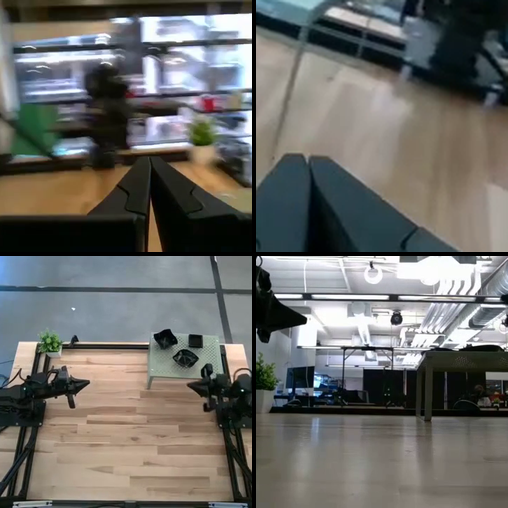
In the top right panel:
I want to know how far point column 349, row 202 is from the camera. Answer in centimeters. 8.5 cm.
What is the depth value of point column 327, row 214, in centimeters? 8.4 cm.
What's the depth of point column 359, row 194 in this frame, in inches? 3.5 in.
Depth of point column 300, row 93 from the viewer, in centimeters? 58.2 cm.
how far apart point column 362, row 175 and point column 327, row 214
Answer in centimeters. 40.1 cm.
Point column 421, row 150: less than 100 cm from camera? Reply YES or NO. YES.
